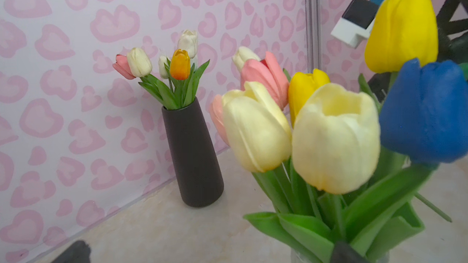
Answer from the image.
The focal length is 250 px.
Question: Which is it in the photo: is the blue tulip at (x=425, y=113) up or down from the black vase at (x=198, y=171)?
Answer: up

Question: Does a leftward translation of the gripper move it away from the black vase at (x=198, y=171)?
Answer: Nope.

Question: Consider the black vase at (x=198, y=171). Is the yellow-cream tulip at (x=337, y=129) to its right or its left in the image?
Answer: right

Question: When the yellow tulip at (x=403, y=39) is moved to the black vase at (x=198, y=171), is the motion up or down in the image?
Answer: down

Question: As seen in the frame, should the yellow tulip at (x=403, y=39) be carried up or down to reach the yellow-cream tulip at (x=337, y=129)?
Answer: down

